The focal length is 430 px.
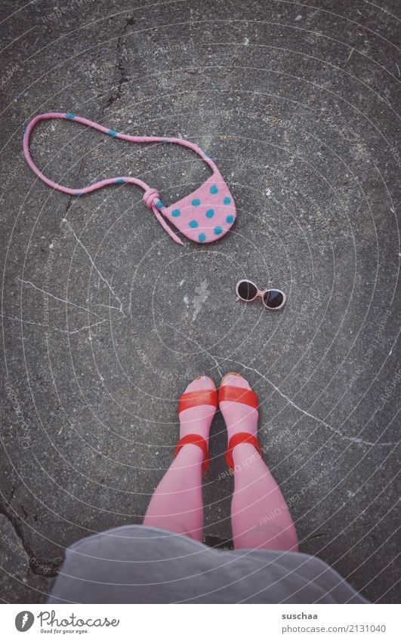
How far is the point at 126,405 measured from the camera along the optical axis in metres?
1.58

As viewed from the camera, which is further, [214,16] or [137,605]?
[214,16]

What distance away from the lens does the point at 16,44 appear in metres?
1.63

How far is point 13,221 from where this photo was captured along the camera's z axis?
5.32 feet

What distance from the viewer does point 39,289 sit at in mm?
1606

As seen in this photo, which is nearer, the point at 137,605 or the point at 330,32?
the point at 137,605

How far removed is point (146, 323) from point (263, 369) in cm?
47

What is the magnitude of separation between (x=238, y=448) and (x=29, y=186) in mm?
1233

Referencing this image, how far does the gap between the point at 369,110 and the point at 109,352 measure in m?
1.31

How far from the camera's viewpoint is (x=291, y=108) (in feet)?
5.21

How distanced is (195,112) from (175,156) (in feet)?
0.59

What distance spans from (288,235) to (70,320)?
34.1 inches

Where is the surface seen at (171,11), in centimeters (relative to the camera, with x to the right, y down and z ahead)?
(-11, -115, 160)

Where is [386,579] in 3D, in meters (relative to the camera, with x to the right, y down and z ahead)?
(0.64, 0.90, 1.49)

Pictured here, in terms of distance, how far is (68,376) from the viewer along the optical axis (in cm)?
159

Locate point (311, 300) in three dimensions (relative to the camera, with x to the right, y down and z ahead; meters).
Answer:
(0.41, -0.07, 1.58)

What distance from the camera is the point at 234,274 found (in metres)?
1.59

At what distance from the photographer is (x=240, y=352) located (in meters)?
1.59

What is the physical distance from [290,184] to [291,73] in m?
0.41

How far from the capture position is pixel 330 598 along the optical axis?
1.27 meters

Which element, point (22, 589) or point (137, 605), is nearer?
point (137, 605)
